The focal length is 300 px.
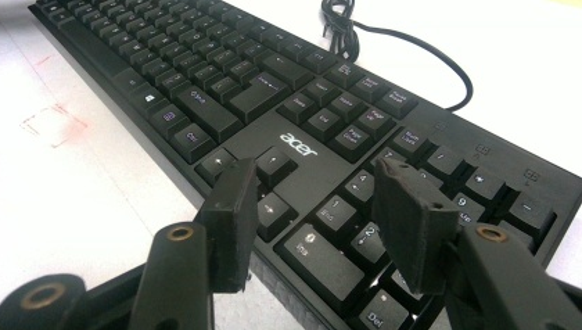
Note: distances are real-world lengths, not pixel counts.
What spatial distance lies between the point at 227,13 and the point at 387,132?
0.557 feet

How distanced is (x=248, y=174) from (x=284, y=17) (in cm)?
24.0

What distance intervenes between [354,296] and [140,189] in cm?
12.5

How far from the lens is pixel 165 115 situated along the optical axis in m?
0.173

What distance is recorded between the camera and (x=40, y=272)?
5.44 inches

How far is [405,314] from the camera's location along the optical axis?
105 millimetres

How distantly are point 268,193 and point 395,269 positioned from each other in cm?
6.4

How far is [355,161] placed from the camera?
0.150m

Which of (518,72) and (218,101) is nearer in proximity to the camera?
(218,101)

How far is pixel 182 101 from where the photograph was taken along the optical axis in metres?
0.180

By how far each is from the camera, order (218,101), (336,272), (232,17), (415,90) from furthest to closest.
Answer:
(232,17), (415,90), (218,101), (336,272)

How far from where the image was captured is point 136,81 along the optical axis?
19.6 centimetres

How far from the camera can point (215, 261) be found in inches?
2.82

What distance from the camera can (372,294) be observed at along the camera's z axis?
111 mm

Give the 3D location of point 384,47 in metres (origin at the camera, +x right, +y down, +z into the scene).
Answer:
(0.076, -0.095, 0.244)

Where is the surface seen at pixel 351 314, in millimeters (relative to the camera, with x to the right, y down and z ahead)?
(22, 54, 109)

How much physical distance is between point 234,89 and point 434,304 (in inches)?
5.89

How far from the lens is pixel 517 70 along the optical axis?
0.224m

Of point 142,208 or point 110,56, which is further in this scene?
point 110,56

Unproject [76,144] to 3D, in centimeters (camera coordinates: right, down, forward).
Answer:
(-13.6, -1.3, 18.9)

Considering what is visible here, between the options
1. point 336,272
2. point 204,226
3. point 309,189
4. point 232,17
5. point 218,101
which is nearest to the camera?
point 204,226

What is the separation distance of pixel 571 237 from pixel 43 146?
0.297 meters

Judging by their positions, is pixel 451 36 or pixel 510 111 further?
pixel 451 36
